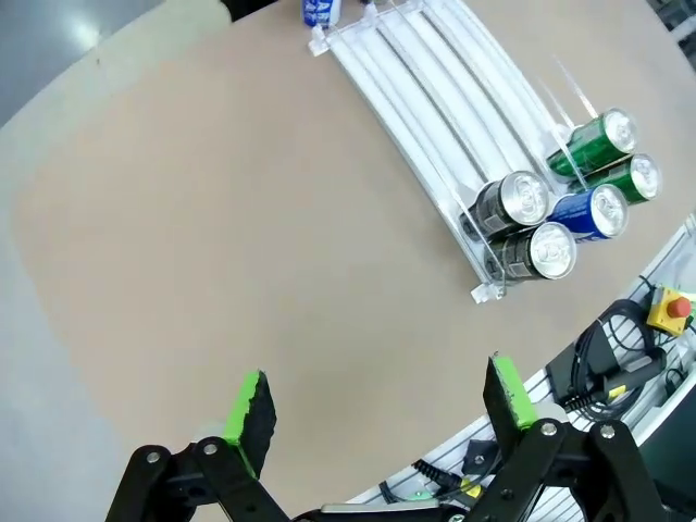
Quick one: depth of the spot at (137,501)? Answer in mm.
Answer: 78
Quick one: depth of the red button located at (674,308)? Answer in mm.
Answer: 531
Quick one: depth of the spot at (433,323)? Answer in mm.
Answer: 443
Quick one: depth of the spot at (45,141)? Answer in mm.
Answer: 428
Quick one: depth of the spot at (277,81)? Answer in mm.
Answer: 442
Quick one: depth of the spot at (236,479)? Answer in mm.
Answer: 88
